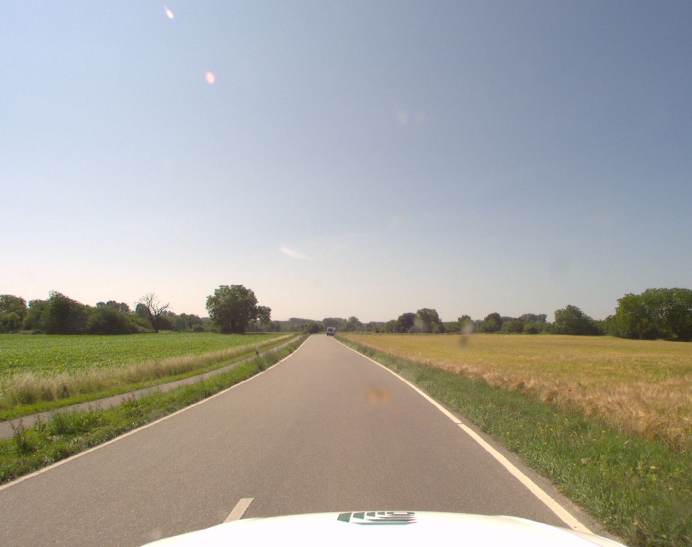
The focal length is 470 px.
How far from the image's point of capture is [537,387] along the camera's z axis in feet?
34.6

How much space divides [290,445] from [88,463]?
2.68m

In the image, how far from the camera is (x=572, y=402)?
338 inches

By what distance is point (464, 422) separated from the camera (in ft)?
26.2

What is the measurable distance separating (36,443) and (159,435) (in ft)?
5.90

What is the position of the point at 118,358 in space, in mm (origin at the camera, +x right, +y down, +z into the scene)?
(-19867, 7420, 42143)

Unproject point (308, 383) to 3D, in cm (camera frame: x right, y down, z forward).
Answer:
(-126, 366, 1580)

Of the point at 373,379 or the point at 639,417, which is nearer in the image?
the point at 639,417

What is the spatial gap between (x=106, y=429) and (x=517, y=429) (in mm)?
6672

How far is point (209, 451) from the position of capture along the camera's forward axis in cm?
643

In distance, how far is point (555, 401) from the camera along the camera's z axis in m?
9.02

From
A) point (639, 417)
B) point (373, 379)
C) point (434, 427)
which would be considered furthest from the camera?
point (373, 379)

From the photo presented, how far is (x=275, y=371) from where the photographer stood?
21.2 metres

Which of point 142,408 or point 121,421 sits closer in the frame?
point 121,421

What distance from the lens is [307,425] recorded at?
8.13m

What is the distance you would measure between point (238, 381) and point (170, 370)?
8.81 m

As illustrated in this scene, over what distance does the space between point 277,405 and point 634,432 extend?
734 cm

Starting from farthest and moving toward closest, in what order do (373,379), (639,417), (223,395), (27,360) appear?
(27,360), (373,379), (223,395), (639,417)

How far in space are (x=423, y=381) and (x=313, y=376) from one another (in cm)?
555

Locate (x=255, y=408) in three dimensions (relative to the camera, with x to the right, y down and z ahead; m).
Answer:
(-2.05, 3.01, 10.59)

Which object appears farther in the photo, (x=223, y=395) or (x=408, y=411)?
(x=223, y=395)

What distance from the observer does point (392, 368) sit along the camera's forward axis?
21341 mm

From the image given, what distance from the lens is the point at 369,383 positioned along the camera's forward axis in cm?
1523
